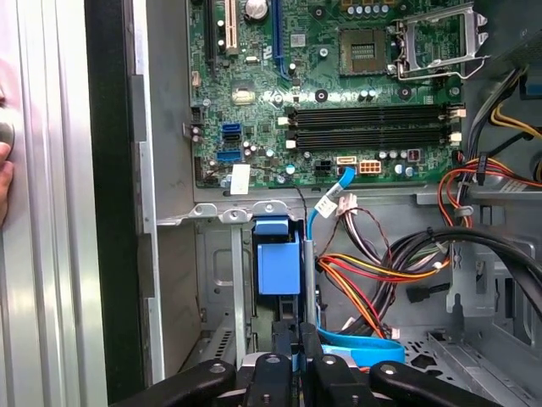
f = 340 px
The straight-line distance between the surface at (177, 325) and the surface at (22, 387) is twenty-four centimetres.
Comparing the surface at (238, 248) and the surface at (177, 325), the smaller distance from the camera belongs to the surface at (238, 248).
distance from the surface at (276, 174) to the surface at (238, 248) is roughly fourteen centimetres
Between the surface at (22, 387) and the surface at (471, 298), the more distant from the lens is the surface at (22, 387).
